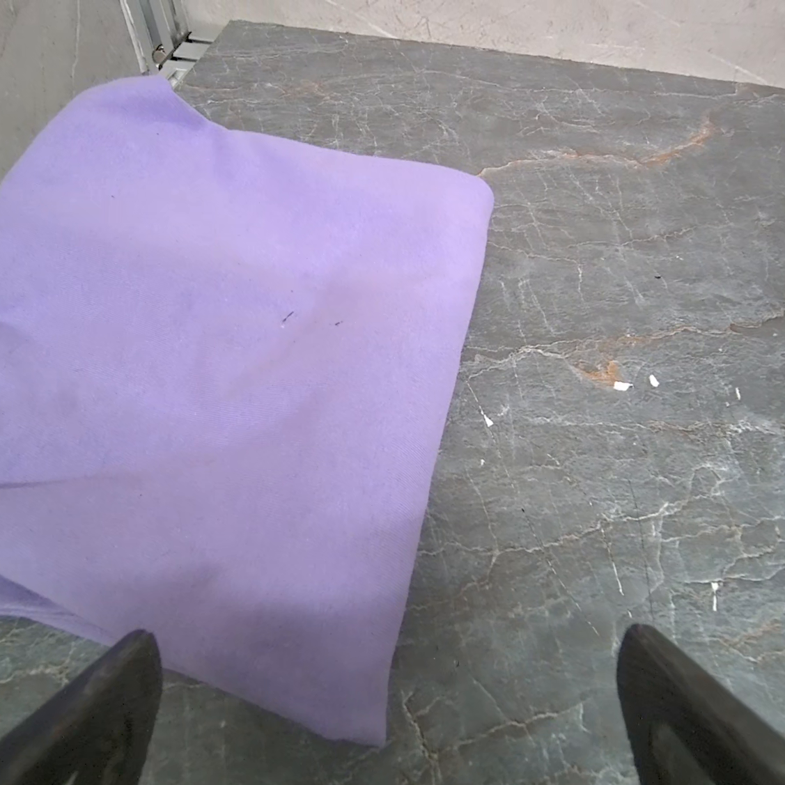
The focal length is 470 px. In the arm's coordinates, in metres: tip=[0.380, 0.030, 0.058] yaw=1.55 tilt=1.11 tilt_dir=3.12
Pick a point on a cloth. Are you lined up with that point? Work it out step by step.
Cloth: pixel (142, 437)
Going straight down, the gripper lands at: (384, 696)
Offset right in the picture: about -0.078 m
Offset up in the picture: about 0.066 m
Picture right, in the arm's axes = (cos(yaw), sin(yaw)) = (cos(1.55), sin(1.55)) = (0.021, 1.000)
Picture up, in the arm's axes = (-sin(yaw), cos(yaw)) = (-1.000, 0.021)
Move = offset right * picture right + offset up * picture up = -0.078 * (0.021, 1.000) + 0.066 * (-1.000, 0.021) = (-0.068, -0.077) m
Goal = tip + move = (0.380, 0.030) + (-0.068, -0.077) = (0.312, -0.047) m
Distance to move = sqrt((-0.068)^2 + (-0.077)^2) = 0.103 m
Lined up (within 0.02 m)? 0.103 >= 0.02, so no
